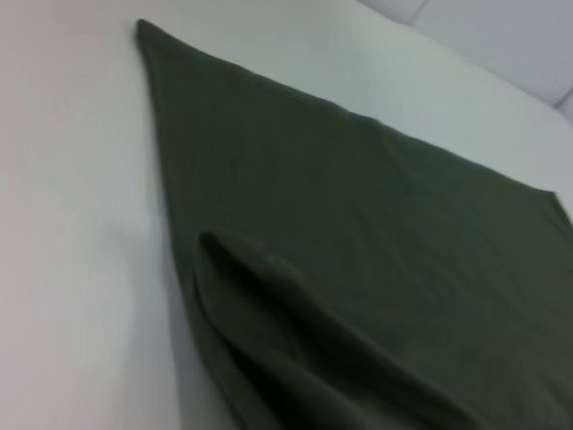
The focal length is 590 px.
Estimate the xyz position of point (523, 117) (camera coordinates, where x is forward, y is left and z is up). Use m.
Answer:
(0.908, -0.356, 0.147)

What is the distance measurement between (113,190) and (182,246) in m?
0.05

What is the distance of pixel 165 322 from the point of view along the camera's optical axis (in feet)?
0.88

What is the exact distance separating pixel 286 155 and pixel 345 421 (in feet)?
0.70

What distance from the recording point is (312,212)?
1.304ft

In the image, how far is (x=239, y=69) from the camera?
48.9cm

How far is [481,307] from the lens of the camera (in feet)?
1.41

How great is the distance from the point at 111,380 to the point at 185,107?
0.22m

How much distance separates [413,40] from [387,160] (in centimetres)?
42.0

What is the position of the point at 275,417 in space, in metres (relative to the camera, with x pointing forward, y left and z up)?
(0.260, 0.005, -0.089)

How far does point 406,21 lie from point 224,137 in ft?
1.94

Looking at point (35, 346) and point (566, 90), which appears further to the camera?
point (566, 90)

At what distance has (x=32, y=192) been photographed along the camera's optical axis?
280 mm

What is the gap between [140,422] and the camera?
0.23 metres

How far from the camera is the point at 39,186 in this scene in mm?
285

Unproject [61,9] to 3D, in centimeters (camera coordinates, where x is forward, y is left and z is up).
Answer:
(40.7, 15.2, 13.9)

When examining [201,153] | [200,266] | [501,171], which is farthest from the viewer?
[501,171]

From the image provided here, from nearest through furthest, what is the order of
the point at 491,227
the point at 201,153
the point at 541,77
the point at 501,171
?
1. the point at 201,153
2. the point at 491,227
3. the point at 501,171
4. the point at 541,77

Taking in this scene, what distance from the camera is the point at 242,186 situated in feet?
1.23

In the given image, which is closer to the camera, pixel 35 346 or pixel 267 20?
pixel 35 346

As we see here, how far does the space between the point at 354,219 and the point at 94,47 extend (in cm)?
21.0

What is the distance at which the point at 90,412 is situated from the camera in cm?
22.1

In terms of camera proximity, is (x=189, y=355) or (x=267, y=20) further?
(x=267, y=20)
